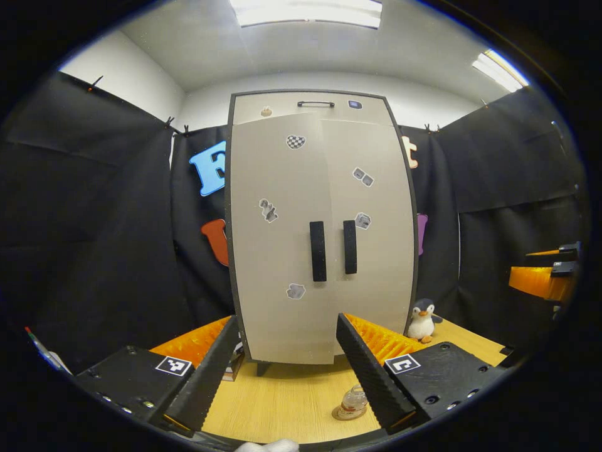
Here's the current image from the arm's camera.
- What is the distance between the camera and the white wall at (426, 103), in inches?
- 55.5 in
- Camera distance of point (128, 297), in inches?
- 22.3 in
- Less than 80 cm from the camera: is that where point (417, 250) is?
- yes
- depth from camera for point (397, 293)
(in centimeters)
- 48.0 cm
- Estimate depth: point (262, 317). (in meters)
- 0.425 m
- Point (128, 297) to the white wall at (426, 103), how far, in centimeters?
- 292.7 cm
